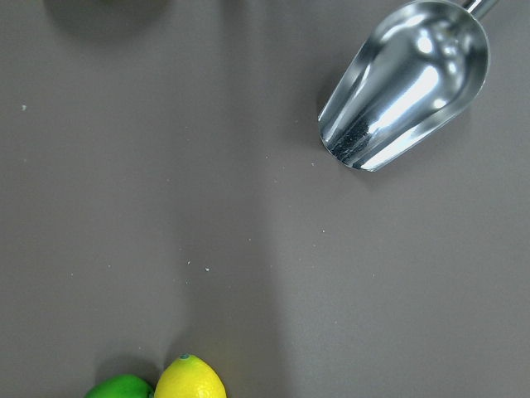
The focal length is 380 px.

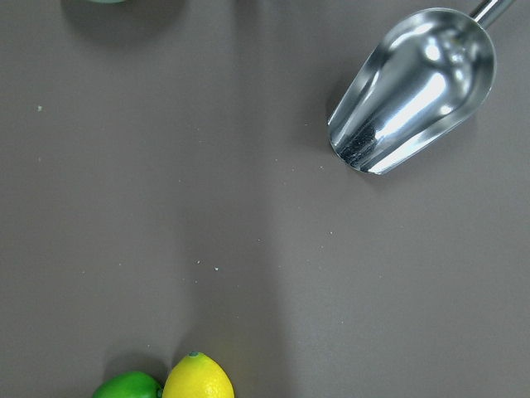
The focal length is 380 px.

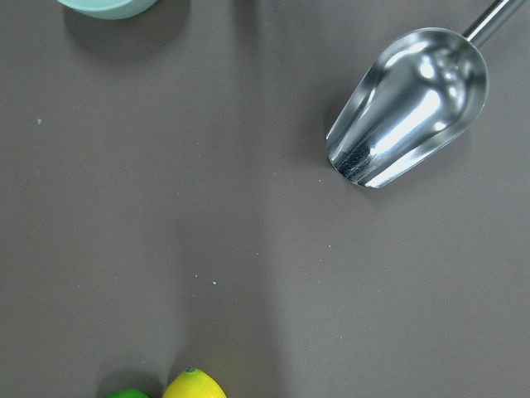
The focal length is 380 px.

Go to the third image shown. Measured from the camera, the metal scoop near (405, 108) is 34.0 cm away.
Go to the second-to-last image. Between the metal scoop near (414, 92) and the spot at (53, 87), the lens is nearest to the metal scoop near (414, 92).
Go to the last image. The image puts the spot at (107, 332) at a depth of 38.5 cm.
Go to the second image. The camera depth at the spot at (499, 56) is 34.4 cm.
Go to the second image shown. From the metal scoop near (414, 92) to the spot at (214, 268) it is 24.7 cm.
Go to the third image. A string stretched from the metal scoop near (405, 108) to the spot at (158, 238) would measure 26.3 cm.
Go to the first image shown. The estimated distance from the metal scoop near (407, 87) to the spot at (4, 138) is 39.3 cm.
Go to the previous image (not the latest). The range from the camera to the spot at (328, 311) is 36.8 cm.
